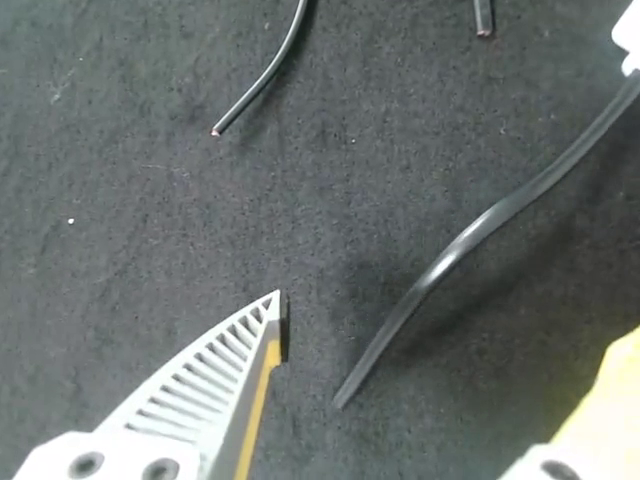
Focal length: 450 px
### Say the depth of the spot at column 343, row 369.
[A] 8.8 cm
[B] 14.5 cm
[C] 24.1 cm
[B] 14.5 cm

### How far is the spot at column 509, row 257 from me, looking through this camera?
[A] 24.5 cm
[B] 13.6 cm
[B] 13.6 cm

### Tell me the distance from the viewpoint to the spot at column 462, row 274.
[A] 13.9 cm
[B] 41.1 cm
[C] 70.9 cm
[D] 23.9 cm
[A] 13.9 cm

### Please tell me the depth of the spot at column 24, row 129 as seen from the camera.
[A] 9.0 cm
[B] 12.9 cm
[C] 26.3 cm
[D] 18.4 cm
[D] 18.4 cm

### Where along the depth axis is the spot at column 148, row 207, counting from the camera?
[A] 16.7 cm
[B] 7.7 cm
[A] 16.7 cm

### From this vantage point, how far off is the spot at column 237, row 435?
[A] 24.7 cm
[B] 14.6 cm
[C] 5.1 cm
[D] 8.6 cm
[D] 8.6 cm

